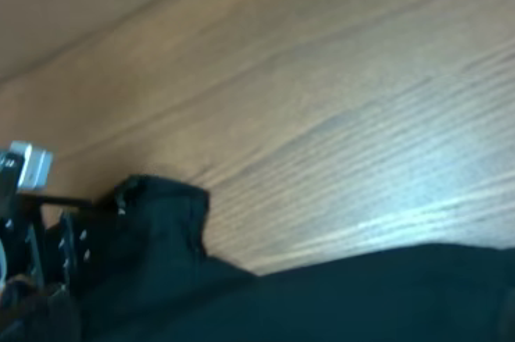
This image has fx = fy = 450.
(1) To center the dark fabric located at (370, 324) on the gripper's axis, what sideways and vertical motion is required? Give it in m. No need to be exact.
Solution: right: 0.08 m / down: 0.26 m
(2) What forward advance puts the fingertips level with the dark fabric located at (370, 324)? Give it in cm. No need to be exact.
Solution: about 25 cm
